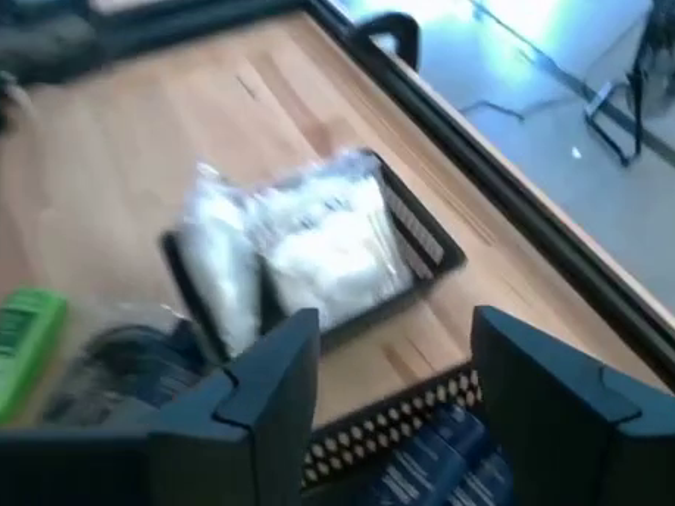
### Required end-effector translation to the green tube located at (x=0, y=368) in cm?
Left by 21.6 cm / down by 10.7 cm / forward by 13.2 cm.

